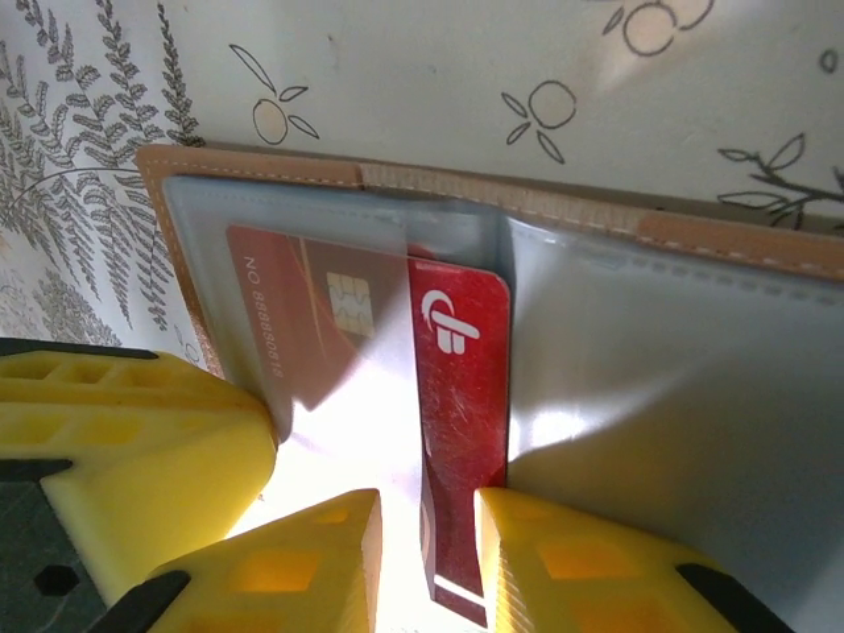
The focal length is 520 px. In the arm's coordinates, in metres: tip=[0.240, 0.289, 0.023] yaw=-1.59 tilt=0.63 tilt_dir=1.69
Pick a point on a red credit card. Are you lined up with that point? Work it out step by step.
Red credit card: at (462, 383)
Where the gripper would land, going straight down: (441, 501)
Error right in the image: about 0.003 m
Error up in the image: about 0.029 m
Image right, in the arm's axes = (cos(yaw), sin(yaw)) = (cos(-1.59), sin(-1.59)) = (-0.019, -1.000)
Image up, in the arm's axes = (-sin(yaw), cos(yaw)) = (1.000, -0.019)
Move = error right * image right + error up * image up = 0.003 * (-0.019, -1.000) + 0.029 * (1.000, -0.019) = (0.029, -0.004) m
New position = tip + move = (0.240, 0.289) + (0.029, -0.004) = (0.269, 0.285) m
Distance to move = sqrt(0.029^2 + (-0.004)^2) = 0.029 m
Lined up (within 0.02 m)? 0.029 >= 0.02, so no
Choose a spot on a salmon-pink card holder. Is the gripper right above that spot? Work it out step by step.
Salmon-pink card holder: at (554, 211)
Where the gripper would land, going straight down: (441, 501)
Error right in the image: about 0.014 m
Error up in the image: about 0.057 m
Image right, in the arm's axes = (cos(yaw), sin(yaw)) = (cos(-1.59), sin(-1.59)) = (-0.019, -1.000)
Image up, in the arm's axes = (-sin(yaw), cos(yaw)) = (1.000, -0.019)
Move = error right * image right + error up * image up = 0.014 * (-0.019, -1.000) + 0.057 * (1.000, -0.019) = (0.057, -0.015) m
New position = tip + move = (0.240, 0.289) + (0.057, -0.015) = (0.297, 0.274) m
Distance to move = sqrt(0.057^2 + (-0.015)^2) = 0.059 m
Lined up (within 0.02 m)? 0.059 >= 0.02, so no
